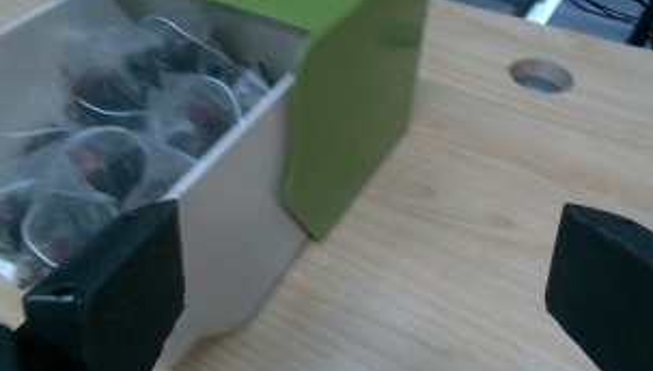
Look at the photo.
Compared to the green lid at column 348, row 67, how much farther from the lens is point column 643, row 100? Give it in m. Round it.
~0.15 m
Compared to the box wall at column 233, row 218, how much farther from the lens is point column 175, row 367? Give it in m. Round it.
~0.04 m
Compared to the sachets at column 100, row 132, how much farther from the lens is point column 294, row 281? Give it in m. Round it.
~0.05 m
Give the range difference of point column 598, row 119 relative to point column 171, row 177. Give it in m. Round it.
~0.15 m
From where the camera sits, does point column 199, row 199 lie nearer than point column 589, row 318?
No
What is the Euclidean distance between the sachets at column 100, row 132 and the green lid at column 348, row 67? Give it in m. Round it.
~0.11 m
